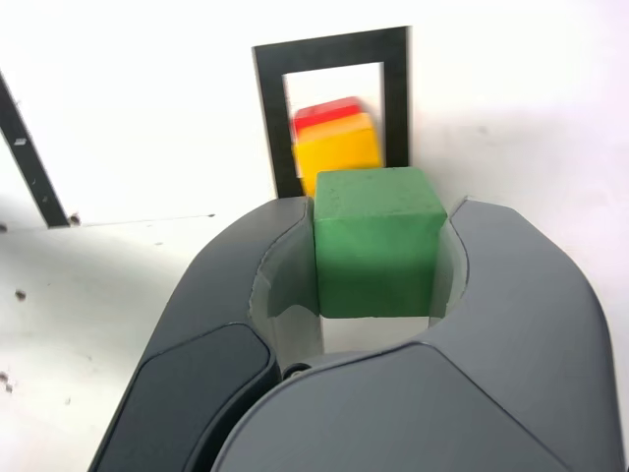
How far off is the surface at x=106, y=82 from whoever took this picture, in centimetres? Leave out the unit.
25.4
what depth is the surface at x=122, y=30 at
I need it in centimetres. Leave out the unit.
24.0
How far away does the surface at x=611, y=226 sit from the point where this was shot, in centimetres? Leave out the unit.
28.2
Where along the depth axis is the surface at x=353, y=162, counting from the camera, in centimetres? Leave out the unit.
18.9
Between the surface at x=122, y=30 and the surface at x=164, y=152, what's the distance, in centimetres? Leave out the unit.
7.9
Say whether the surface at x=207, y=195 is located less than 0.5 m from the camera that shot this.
yes
